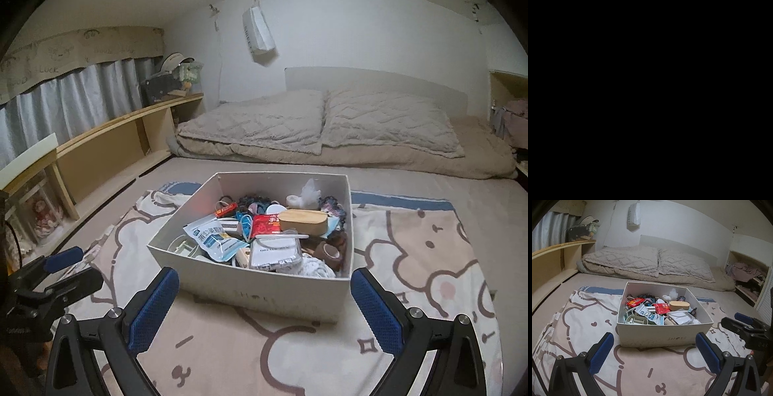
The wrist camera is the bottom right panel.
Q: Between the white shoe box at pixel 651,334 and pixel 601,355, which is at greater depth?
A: The white shoe box at pixel 651,334 is the more distant one.
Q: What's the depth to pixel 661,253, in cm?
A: About 97.0 cm from the camera.
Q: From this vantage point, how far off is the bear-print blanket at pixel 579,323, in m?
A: I'd estimate 0.296 m.
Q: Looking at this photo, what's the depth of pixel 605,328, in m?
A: Depth: 0.326 m.
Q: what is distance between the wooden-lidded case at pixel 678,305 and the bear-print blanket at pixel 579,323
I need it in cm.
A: About 40.2 cm.
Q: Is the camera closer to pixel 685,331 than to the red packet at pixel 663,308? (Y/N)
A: Y.
